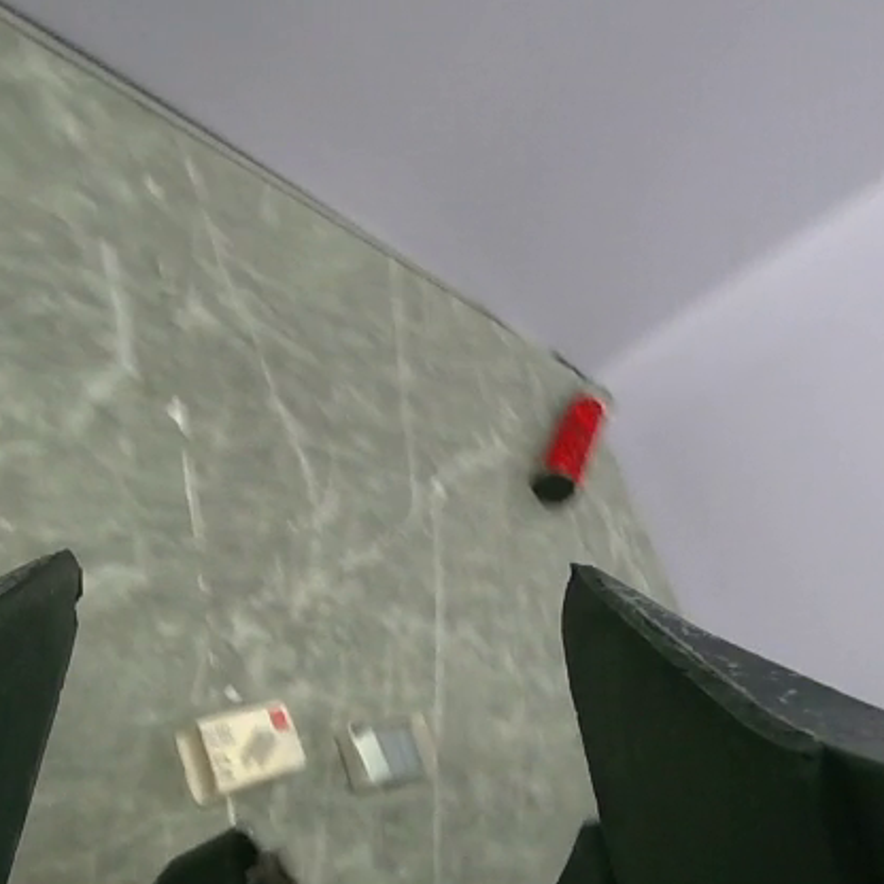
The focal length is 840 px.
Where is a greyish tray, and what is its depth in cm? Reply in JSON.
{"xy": [381, 753], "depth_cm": 42.2}
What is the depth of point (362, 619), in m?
0.488
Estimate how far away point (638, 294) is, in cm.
93.9
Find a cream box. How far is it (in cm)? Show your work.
Position in the image: (243, 749)
Endpoints: (184, 768), (296, 730)
Apparent size = √((296 − 184)² + (768 − 730)²) = 118 px
Physical size ≈ 5.4 cm
Depth = focal length × physical size / apparent size = 840 × 5.4 / 118 = 38.4 cm
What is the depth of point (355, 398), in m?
0.611
